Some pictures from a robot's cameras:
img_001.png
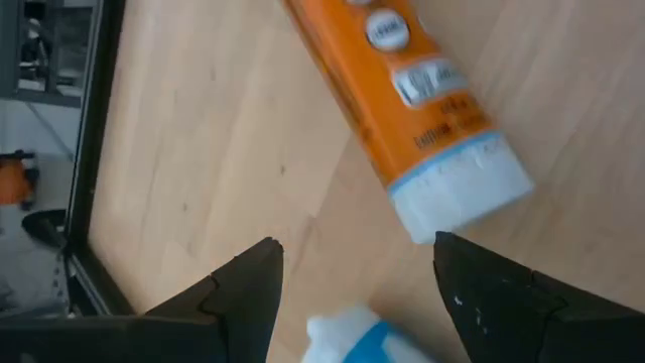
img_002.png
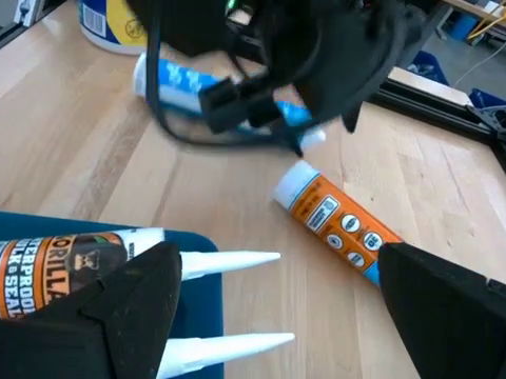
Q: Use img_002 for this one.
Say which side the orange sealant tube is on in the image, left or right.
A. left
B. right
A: B.
